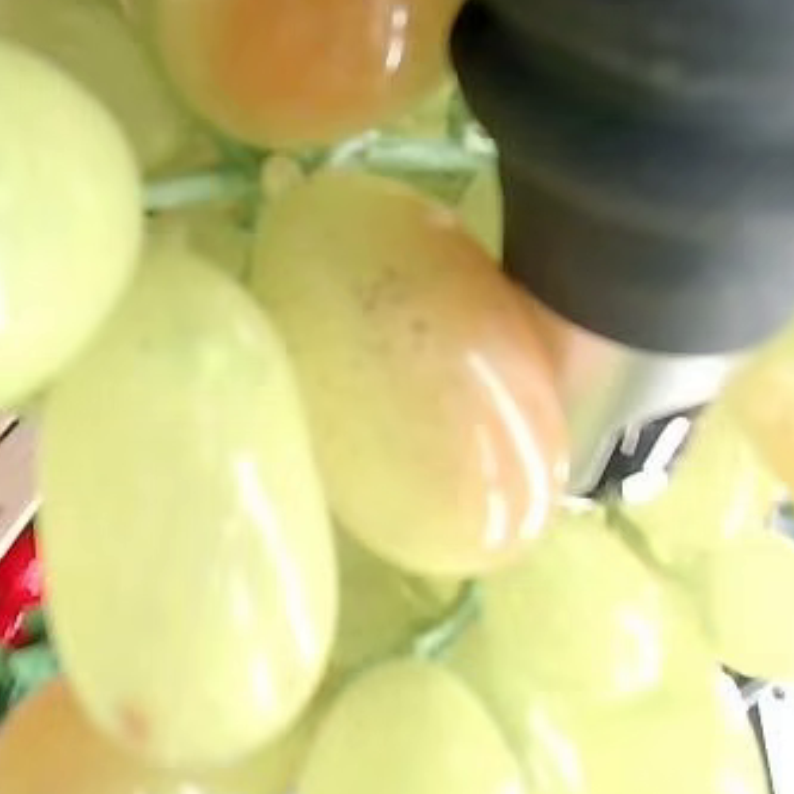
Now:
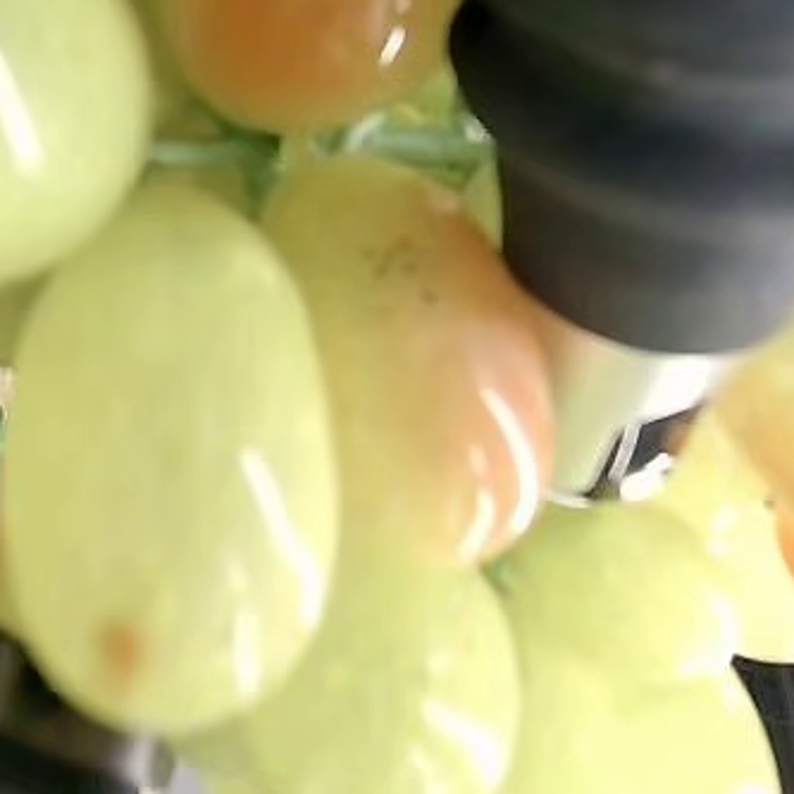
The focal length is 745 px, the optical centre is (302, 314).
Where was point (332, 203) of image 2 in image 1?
moved
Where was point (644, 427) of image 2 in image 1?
on the gripper
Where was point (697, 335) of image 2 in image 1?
on the gripper
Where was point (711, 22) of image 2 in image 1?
on the gripper
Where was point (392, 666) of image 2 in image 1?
out of view
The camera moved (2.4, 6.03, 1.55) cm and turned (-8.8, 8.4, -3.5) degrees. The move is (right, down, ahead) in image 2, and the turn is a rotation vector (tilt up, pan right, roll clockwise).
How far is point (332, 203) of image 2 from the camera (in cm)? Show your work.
Match in image 1: it moved, so can't triangulate
Estimated depth ≈ 7.4 cm
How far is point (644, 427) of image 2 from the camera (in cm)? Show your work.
Match in image 1: it moves with the camera, so can't triangulate
Estimated depth ≈ 8.4 cm
